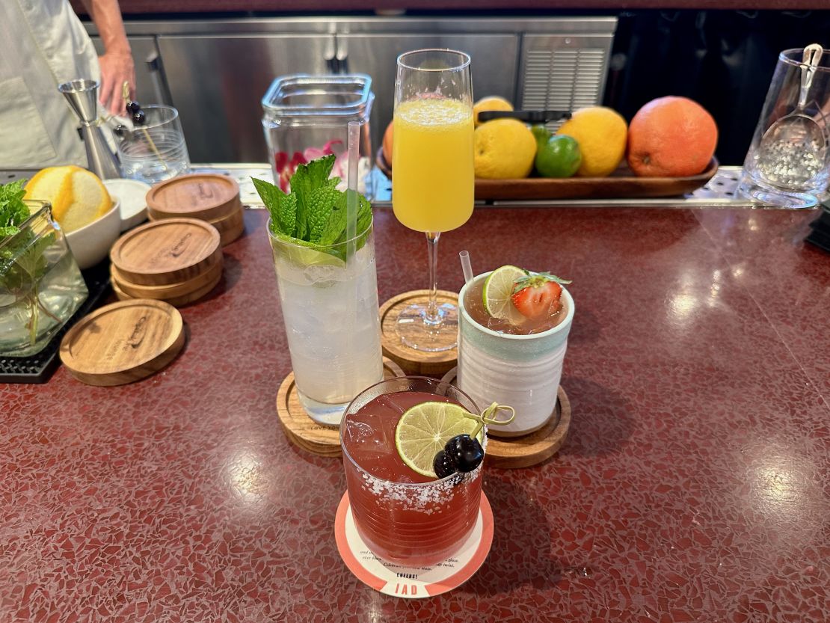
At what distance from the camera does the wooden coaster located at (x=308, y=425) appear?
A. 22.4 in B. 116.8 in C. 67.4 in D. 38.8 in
A
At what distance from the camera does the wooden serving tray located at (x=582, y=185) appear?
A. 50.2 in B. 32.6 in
B
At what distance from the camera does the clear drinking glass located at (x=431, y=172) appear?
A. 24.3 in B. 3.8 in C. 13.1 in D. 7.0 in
A
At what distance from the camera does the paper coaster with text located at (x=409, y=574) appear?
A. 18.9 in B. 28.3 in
A
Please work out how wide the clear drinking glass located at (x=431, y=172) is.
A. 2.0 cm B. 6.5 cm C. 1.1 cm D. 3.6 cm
B
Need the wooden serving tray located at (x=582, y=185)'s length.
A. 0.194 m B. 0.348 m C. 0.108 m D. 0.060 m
B
